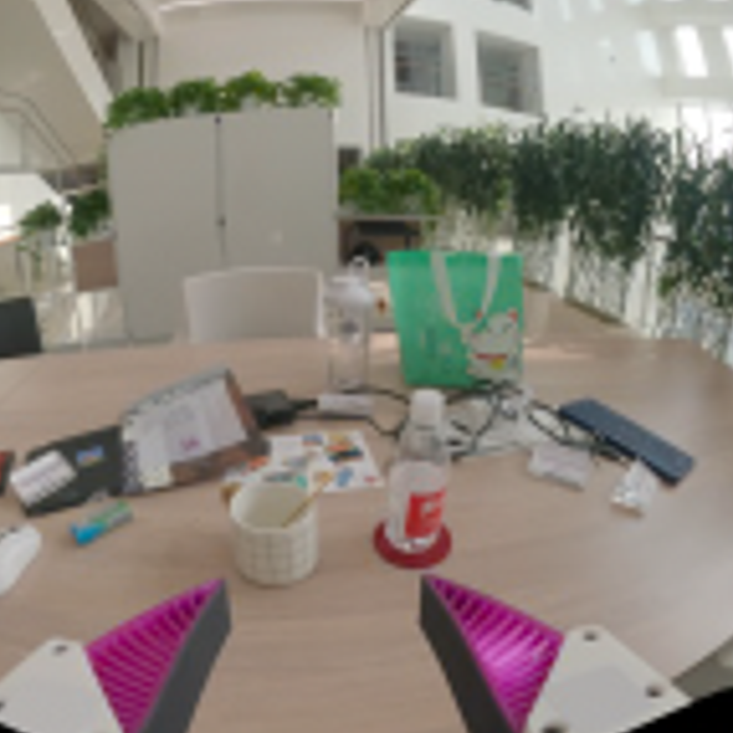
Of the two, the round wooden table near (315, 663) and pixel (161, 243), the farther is pixel (161, 243).
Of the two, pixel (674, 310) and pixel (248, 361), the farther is pixel (674, 310).
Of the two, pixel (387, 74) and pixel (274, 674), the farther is pixel (387, 74).
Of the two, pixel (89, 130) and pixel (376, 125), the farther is pixel (376, 125).
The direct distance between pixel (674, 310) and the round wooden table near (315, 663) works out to 3.20 m.
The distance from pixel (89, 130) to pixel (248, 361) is 6.40 m.
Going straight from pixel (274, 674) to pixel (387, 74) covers 7.81 m.
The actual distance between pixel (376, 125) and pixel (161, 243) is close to 5.37 m.
